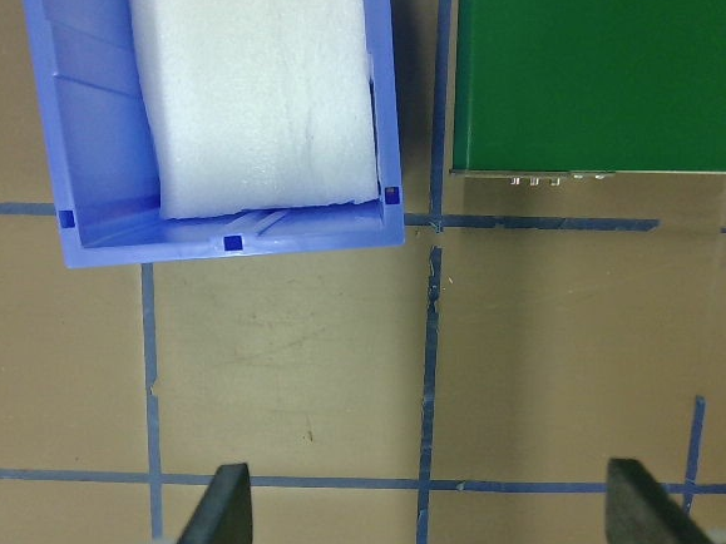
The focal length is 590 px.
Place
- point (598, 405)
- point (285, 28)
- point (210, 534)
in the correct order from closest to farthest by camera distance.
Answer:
1. point (210, 534)
2. point (285, 28)
3. point (598, 405)

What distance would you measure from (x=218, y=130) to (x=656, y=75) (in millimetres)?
307

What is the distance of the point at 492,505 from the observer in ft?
1.750

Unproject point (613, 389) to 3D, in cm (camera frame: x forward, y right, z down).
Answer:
(50.9, 22.1, 10.3)

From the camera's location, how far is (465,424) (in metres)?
0.518

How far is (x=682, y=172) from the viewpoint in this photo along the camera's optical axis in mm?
397

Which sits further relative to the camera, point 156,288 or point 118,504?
point 118,504

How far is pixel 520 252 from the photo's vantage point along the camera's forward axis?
48.6 cm

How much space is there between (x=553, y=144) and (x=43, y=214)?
1.334 feet

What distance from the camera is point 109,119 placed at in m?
0.397

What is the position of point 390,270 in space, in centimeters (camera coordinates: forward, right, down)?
(49.2, 2.3, -0.2)

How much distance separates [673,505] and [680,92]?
1.164 feet

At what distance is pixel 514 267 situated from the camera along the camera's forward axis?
0.489m

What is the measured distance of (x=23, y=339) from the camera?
51.4cm

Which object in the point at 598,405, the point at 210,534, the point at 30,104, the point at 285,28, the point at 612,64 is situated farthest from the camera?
the point at 598,405

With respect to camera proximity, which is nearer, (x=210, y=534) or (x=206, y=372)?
(x=210, y=534)

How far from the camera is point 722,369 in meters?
0.504

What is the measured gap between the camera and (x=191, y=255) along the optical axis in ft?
1.138

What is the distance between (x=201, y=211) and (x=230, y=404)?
0.179m

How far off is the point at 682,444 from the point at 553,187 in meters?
0.265

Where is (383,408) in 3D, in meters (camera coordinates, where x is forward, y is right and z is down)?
(0.517, 0.018, 0.120)

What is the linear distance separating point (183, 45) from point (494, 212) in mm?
268

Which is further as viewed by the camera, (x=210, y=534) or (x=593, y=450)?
(x=593, y=450)
